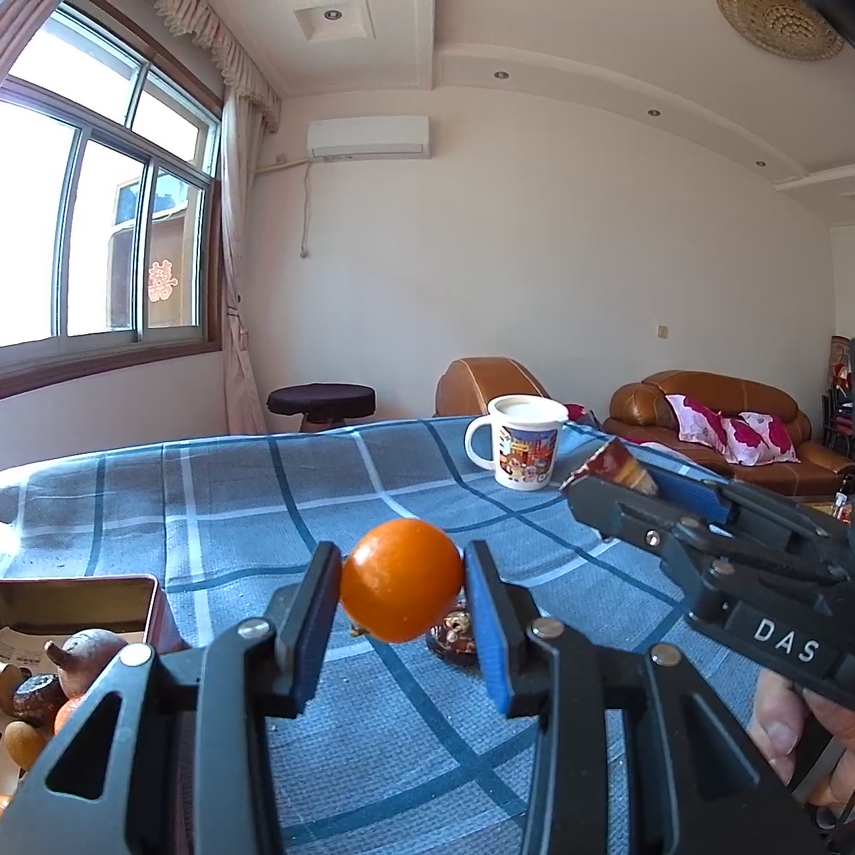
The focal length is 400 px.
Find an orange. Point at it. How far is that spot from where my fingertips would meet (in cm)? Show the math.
Where the fingertips would meet: pixel (400, 555), depth ~ 13.1 cm
Orange: pixel (403, 574), depth ~ 10.8 cm
Forward = object depth - fingertip depth = 10.8 - 13.1 = -2.3 cm
Right of the fingertips ~ 0.1 cm
Down from the fingertips ~ 0.0 cm
Straight-line distance = sqrt(forward**2 + right**2 + down**2) = sqrt((-2.3)**2 + 0.1**2 + 0.0**2) = 2.3 cm
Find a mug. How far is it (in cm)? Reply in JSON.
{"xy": [527, 423], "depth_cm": 43.8}
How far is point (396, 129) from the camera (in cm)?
196.2
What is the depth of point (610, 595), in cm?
27.0
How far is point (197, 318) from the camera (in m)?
2.043
